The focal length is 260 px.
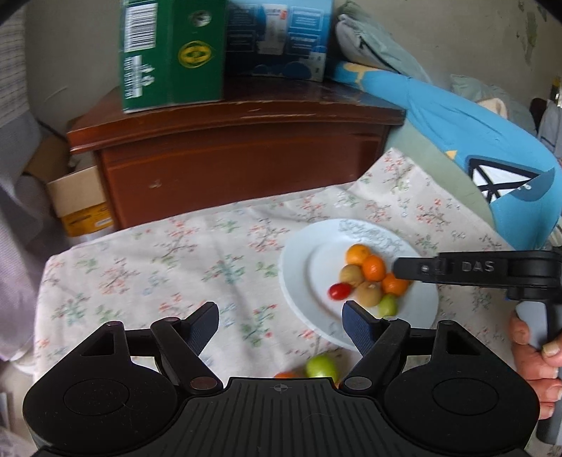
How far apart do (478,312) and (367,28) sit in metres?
0.527

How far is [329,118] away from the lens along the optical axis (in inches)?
13.39

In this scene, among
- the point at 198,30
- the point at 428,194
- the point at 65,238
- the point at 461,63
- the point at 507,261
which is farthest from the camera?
the point at 461,63

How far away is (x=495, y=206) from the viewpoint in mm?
272

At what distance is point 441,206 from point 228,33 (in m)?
0.521

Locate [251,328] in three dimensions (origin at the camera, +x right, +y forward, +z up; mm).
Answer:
(-31, 254, -101)

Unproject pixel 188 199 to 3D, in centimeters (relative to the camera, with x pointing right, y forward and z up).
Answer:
(-12.8, 34.9, 4.1)

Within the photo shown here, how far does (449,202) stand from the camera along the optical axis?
33.5 cm

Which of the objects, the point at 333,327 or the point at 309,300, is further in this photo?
the point at 309,300

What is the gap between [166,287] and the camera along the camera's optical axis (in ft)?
0.919

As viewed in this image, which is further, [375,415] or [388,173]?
[388,173]

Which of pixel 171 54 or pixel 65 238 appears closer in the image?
pixel 171 54

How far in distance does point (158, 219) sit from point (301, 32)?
0.452 metres

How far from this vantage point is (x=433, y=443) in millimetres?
33

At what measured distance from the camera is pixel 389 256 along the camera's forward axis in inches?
13.57

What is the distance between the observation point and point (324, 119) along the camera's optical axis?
13.31 inches

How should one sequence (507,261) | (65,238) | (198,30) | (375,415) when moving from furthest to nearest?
(65,238)
(198,30)
(507,261)
(375,415)

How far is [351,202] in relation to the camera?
0.427 meters

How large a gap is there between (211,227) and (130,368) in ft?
0.983

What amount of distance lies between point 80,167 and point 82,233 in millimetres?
167

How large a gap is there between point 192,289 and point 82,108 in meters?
0.605

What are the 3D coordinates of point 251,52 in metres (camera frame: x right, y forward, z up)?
(-0.062, 0.463, 0.370)

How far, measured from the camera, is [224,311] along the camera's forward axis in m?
0.264
